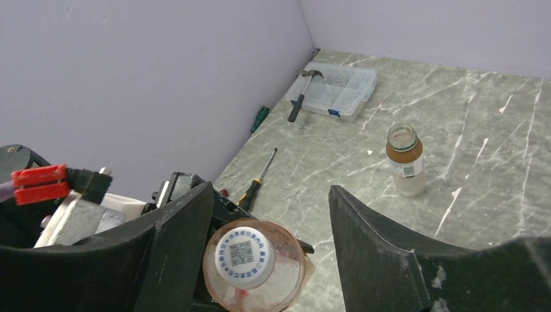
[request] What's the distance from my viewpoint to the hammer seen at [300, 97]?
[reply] Roughly 70.2 centimeters from the viewpoint.
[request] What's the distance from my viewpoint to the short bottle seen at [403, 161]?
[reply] Roughly 41.9 centimeters from the viewpoint.
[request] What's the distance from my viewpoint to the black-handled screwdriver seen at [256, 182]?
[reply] Roughly 67.1 centimeters from the viewpoint.
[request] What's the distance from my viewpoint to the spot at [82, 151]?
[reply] Roughly 53.7 centimeters from the viewpoint.
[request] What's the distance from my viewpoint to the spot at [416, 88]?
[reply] Roughly 63.8 centimeters from the viewpoint.
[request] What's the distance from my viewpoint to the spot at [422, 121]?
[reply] Roughly 58.6 centimeters from the viewpoint.
